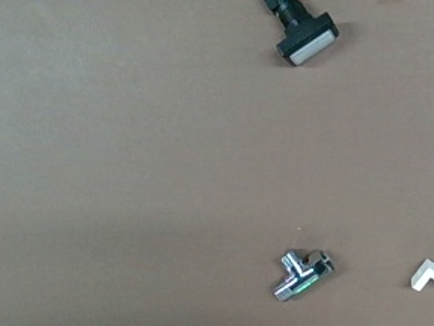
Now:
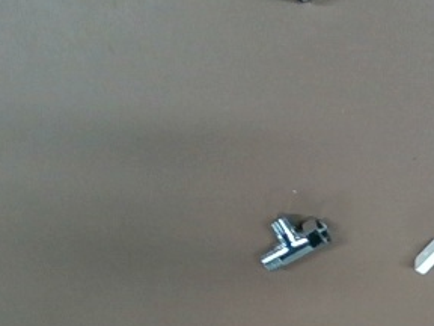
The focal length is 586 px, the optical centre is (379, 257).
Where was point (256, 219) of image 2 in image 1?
[267, 256]
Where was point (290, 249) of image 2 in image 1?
[298, 279]
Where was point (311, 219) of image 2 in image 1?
[315, 252]
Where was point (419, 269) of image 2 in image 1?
[415, 287]
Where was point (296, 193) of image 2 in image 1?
[300, 230]
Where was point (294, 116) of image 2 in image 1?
[295, 163]
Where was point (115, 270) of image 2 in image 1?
[141, 314]
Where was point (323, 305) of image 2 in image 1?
out of view
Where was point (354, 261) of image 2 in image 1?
[357, 286]
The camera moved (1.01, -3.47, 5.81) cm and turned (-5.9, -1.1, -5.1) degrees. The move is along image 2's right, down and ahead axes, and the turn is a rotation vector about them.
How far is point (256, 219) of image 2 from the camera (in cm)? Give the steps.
Same point in image 1: (267, 256)
Lens distortion: small
Corrected for the turn = (267, 256) rotated by (5.9, 1.1, 5.1) degrees = (281, 186)
Disparity in y = 186 - 219 = -33 px
Pixels from centre = 186 - 257 = -71 px
Depth = (focal length · move down - pixels from centre · move ahead) / disparity = (586 · (-3.47) - (-71) · 5.81) / (-33) = (-2033.42 - (-412.51)) / (-33) = -1620.91 / (-33) = 49.1 cm
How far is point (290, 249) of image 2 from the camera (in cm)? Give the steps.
Same point in image 1: (298, 279)
Lens distortion: small
Corrected for the turn = (298, 279) rotated by (5.9, 1.1, 5.1) degrees = (310, 212)
Disparity in y = 212 - 249 = -37 px
Pixels from centre = 212 - 257 = -45 px
Depth = (focal length · move down - pixels from centre · move ahead) / disparity = (586 · (-3.47) - (-45) · 5.81) / (-37) = (-2033.42 - (-261.45)) / (-37) = -1771.97 / (-37) = 47.9 cm
